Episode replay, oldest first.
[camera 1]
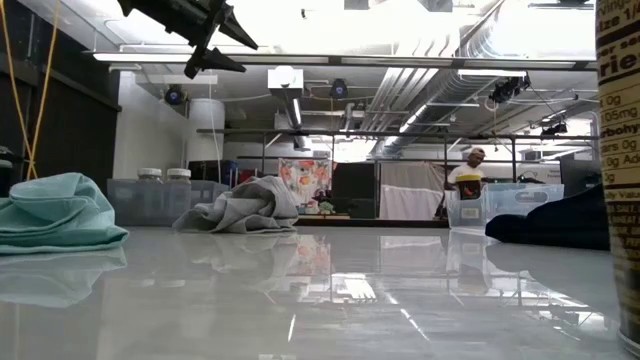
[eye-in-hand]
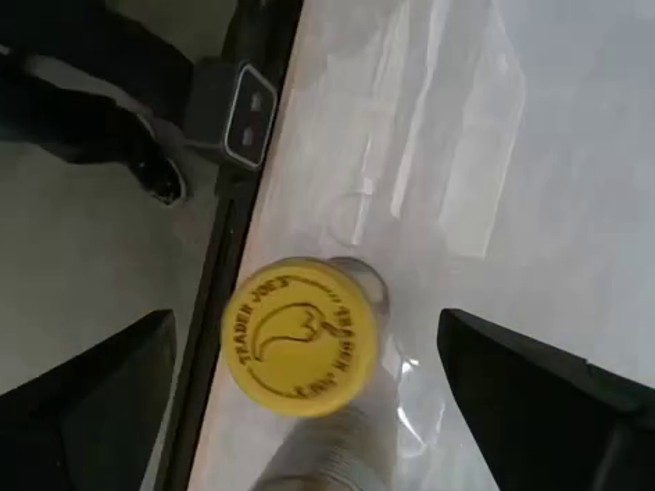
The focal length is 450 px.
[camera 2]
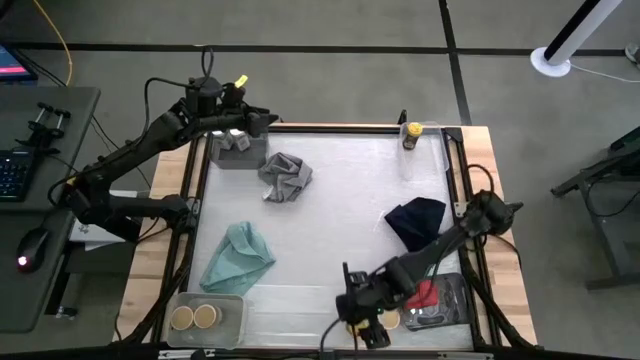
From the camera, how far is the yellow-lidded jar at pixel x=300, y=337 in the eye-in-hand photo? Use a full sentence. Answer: Relative to the camera, the yellow-lidded jar at pixel x=300, y=337 in the eye-in-hand photo sits at a depth of 134 millimetres.
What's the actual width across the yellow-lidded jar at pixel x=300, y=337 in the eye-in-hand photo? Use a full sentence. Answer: The real width of the yellow-lidded jar at pixel x=300, y=337 in the eye-in-hand photo is roughly 48 millimetres.
